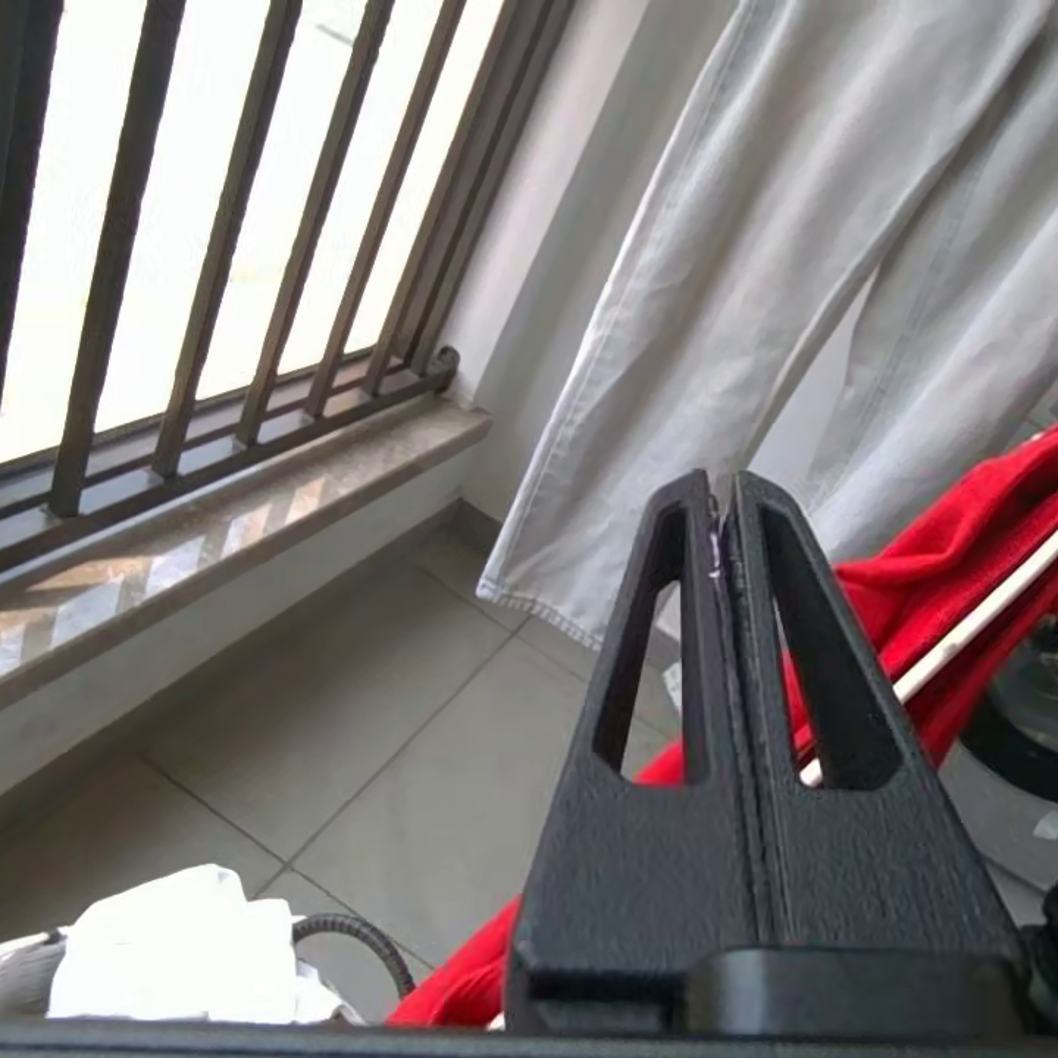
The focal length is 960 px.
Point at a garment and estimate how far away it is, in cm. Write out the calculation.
Position in the image: (922, 144)
Opposite edges: (666, 151), (1036, 396)
Size in pixels = √((1036 − 666)² + (396 − 151)²) = 444 px
True size ≈ 37.2 cm
Depth = focal length × true size / size in pixels = 960 × 37.2 / 444 = 80.4 cm
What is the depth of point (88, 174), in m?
0.774
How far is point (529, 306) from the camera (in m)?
1.511
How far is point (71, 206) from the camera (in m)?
0.780
